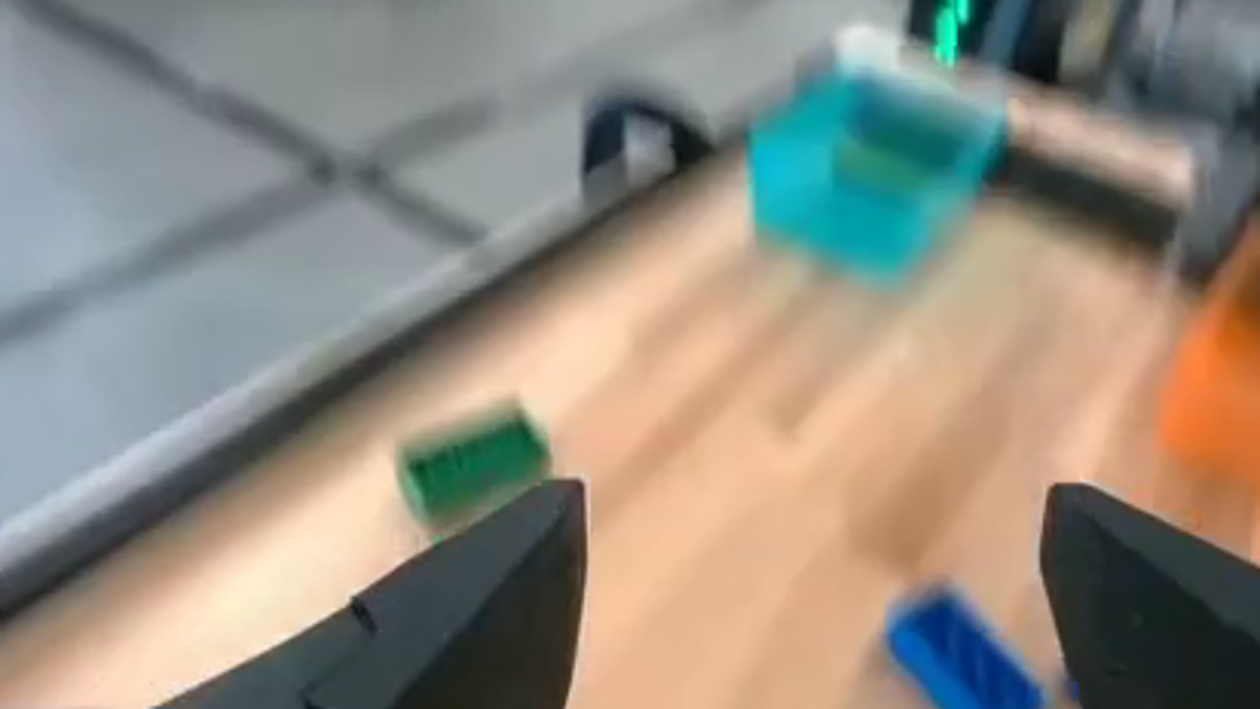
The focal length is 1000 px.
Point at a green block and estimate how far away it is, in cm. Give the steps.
Location: (487, 456)
Opposite edges: (402, 490), (544, 442)
Span in pixels = √((544 - 402)² + (490 - 442)²) = 150 px
Actual span ≈ 6.5 cm
Distance from the camera = focal length · actual span / span in pixels = 1000 · 6.5 / 150 = 43.3 cm
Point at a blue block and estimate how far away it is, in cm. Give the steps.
Location: (943, 646)
Opposite edges: (930, 697), (997, 640)
Span in pixels = √((997 - 930)² + (697 - 640)²) = 88 px
Actual span ≈ 3.6 cm
Distance from the camera = focal length · actual span / span in pixels = 1000 · 3.6 / 88 = 40.9 cm
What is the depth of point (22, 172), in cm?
202.9
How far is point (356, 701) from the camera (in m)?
0.060
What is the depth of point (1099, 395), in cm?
57.8
